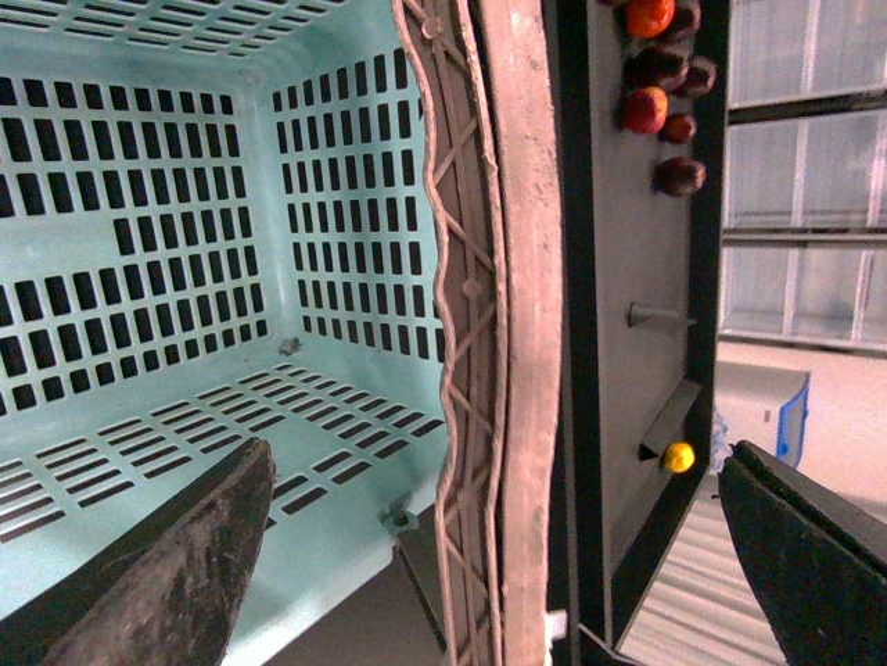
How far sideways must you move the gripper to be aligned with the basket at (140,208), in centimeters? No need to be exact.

That's 19 cm left.

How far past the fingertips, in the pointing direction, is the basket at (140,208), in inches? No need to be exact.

10 in more.

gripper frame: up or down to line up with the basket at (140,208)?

Move the gripper down.

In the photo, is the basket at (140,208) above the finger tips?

Yes.

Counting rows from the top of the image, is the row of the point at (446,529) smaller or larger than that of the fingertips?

The row number is larger for the point at (446,529).

